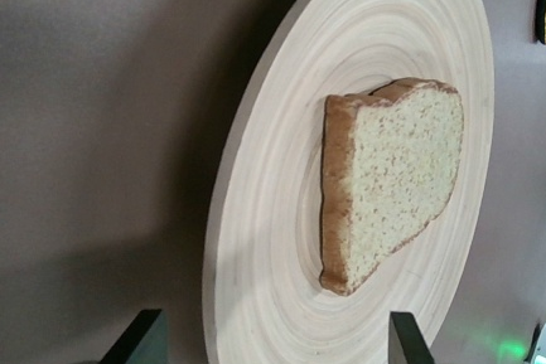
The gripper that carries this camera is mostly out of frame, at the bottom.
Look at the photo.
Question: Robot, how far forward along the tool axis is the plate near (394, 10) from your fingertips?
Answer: 12.2 cm.

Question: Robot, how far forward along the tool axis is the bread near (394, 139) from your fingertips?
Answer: 13.3 cm.

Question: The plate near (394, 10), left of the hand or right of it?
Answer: Right.

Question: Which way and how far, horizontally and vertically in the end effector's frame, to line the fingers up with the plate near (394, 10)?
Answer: 5.9 cm right and 13.8 cm up.

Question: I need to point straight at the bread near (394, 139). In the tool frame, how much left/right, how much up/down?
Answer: 6.2 cm right and 6.6 cm up.

